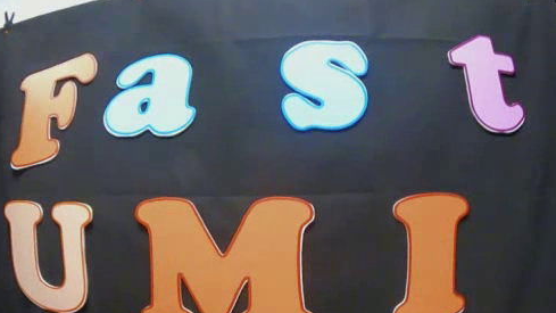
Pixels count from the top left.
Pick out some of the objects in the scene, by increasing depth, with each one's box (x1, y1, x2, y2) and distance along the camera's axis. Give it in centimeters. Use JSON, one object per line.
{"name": "blue letter", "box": [280, 41, 368, 131], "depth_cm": 74.6}
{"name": "blue letter", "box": [103, 53, 196, 138], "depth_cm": 76.3}
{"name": "purple letter", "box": [448, 35, 524, 134], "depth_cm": 77.1}
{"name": "orange letter", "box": [10, 53, 97, 171], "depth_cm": 78.5}

